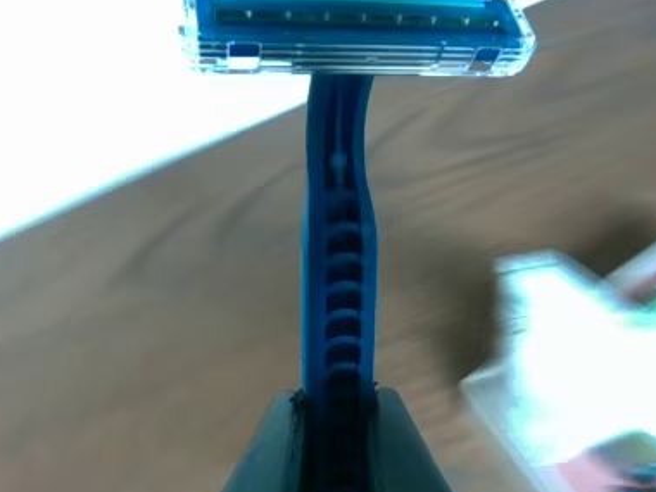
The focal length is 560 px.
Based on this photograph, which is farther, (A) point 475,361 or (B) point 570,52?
(B) point 570,52

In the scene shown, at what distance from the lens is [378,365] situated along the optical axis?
0.41 metres

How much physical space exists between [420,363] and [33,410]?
297 millimetres

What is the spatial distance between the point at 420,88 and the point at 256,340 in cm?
28.2

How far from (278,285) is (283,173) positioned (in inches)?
4.37

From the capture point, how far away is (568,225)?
0.44 meters

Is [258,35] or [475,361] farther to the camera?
[475,361]

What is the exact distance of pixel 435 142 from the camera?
0.50 m

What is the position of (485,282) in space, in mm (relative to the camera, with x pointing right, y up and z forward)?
(120, -27, 429)

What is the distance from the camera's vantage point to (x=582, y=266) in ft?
1.39

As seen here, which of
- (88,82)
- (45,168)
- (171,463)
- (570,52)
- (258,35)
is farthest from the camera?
(570,52)

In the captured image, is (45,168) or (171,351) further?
(45,168)

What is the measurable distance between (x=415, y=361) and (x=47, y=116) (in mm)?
340

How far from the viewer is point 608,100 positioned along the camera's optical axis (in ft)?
1.61

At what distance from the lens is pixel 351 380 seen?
83 millimetres

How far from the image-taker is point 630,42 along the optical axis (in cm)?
52.0

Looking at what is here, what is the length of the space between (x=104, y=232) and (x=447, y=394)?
0.33 m

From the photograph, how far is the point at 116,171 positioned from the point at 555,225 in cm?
38.2

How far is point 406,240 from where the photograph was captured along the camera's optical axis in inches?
17.91

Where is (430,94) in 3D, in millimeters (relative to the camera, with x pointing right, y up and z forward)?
(97, 144, 526)

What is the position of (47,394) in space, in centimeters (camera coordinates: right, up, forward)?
(-21.8, -11.5, 43.7)

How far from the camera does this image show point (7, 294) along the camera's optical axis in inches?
19.13

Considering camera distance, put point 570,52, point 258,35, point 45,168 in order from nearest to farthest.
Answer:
point 258,35 < point 45,168 < point 570,52
